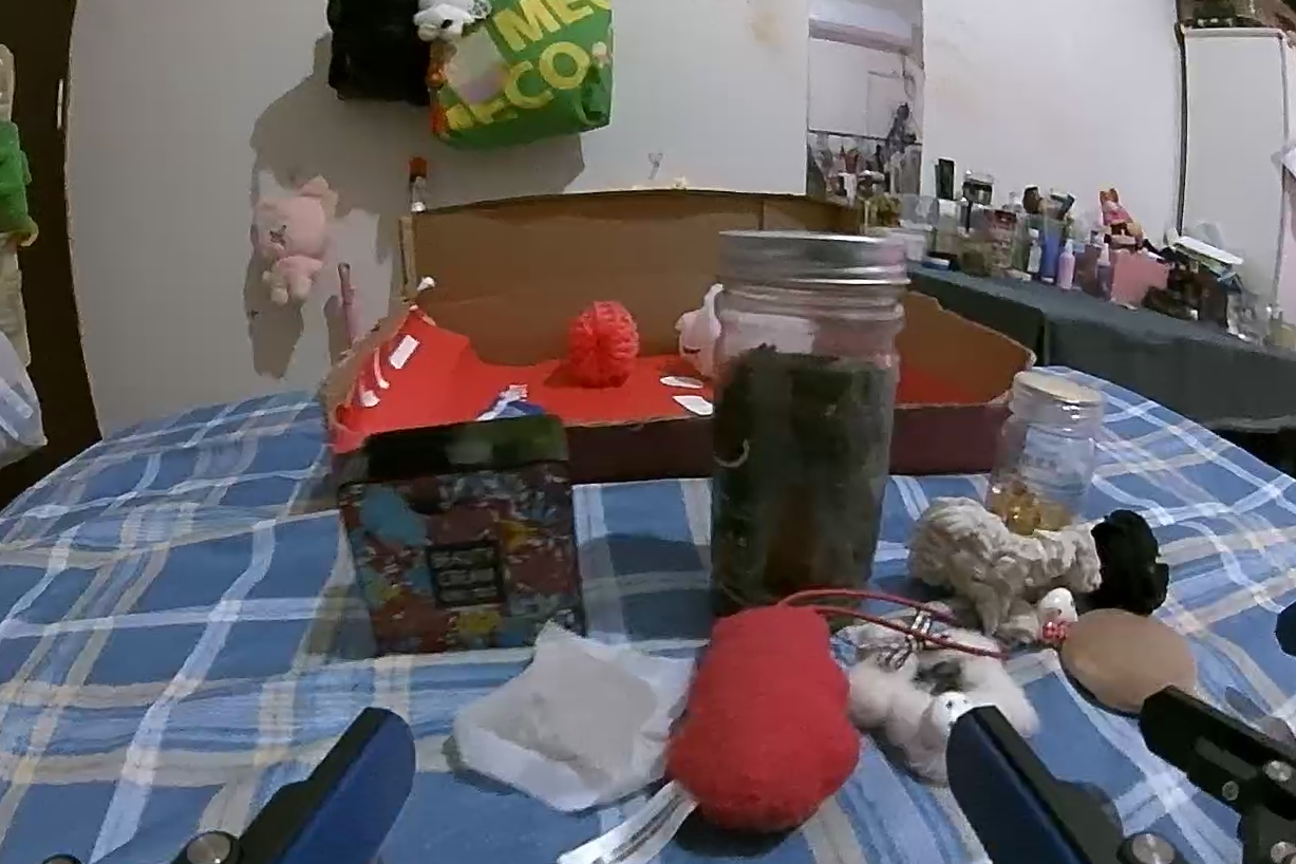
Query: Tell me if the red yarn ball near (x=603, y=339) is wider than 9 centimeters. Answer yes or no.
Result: no
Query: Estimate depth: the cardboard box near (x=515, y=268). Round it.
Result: 48 centimeters
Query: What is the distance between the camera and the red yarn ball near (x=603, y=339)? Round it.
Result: 43 centimeters
